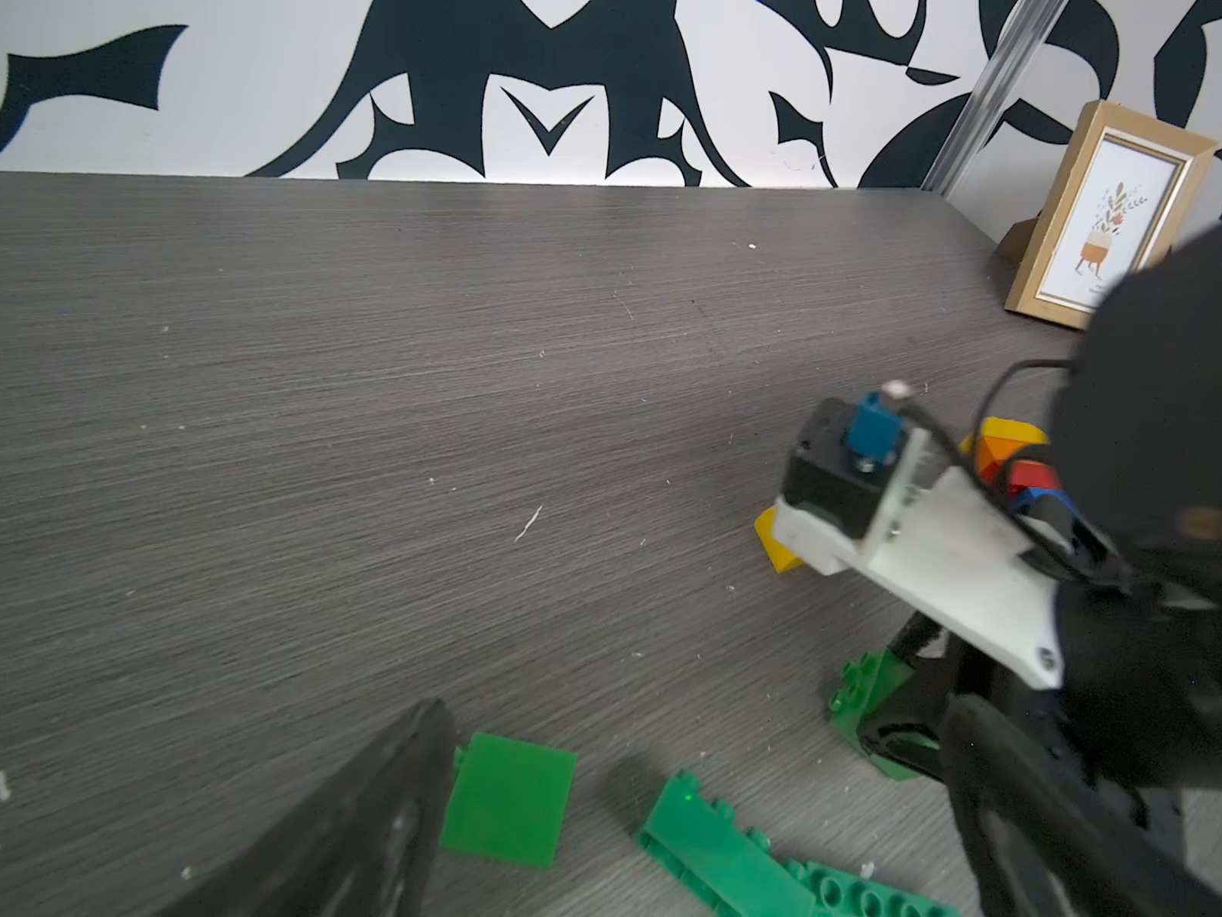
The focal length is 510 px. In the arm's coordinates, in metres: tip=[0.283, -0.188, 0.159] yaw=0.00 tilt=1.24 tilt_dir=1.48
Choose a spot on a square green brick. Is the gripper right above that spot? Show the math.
Square green brick: at (515, 778)
Where the gripper would land: (597, 850)
Offset right in the picture ~ -0.034 m
Offset up in the picture ~ 0.014 m
Picture right, in the arm's axes = (cos(yaw), sin(yaw)) = (cos(0.00), sin(0.00)) = (1.000, 0.000)
Picture up, in the arm's axes = (-sin(yaw), cos(yaw)) = (0.000, 1.000)
Move = offset right * picture right + offset up * picture up = -0.034 * (1.000, 0.000) + 0.014 * (0.000, 1.000) = (-0.034, 0.014) m
Goal = tip + move = (0.283, -0.188) + (-0.034, 0.014) = (0.249, -0.174) m
Length of the move = sqrt((-0.034)**2 + 0.014**2) = 0.037 m
Lined up (within 0.02 m)? 0.037 >= 0.02, so no
